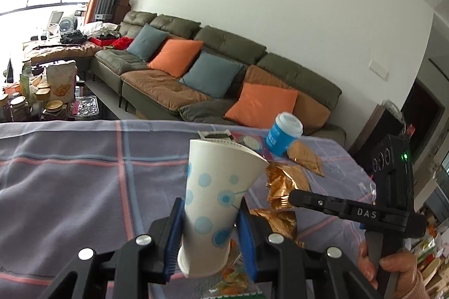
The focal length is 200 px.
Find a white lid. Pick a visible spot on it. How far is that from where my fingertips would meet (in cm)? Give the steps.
Where the fingertips would meet: at (211, 203), depth: about 13.1 cm
White lid: at (290, 122), depth: about 34.5 cm
Forward = object depth - fingertip depth = 34.5 - 13.1 = 21.4 cm
Right of the fingertips: about 14.7 cm
Down from the fingertips: about -9.1 cm
Straight-line distance = sqrt(forward^2 + right^2 + down^2) = sqrt(21.4^2 + 14.7^2 + (-9.1)^2) = 27.5 cm
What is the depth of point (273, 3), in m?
1.326
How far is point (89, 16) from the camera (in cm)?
214.2
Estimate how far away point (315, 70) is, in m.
1.356
